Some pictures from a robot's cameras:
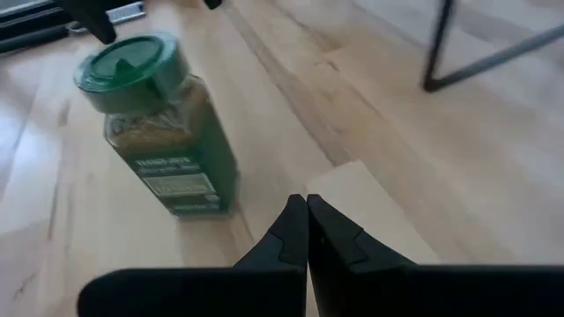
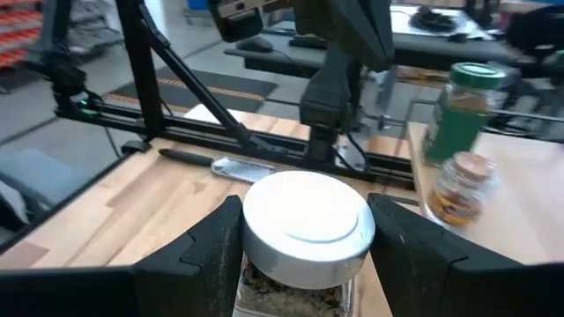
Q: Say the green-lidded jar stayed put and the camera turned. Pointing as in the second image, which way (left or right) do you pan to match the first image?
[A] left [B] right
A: B
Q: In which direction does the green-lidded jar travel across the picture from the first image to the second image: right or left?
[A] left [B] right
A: B
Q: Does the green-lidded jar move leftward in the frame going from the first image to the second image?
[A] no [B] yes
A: A
